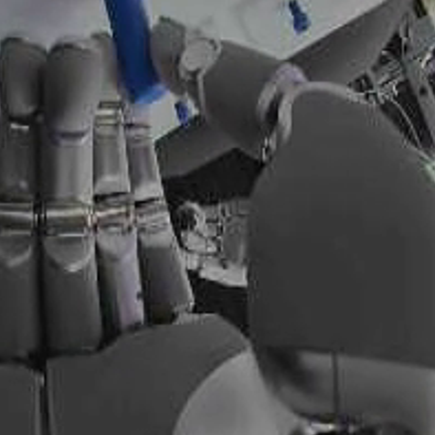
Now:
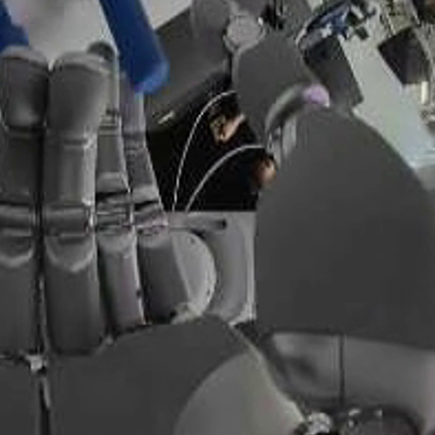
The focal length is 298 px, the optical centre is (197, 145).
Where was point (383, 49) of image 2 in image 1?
out of view
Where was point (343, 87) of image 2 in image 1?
out of view
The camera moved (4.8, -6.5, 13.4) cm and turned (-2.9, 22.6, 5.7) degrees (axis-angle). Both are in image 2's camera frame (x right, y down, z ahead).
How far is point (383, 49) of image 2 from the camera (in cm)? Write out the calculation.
Same point in image 1: out of view, so can't triangulate
Depth: about 285.7 cm
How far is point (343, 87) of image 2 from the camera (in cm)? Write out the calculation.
Same point in image 1: out of view, so can't triangulate
Depth: about 134.4 cm
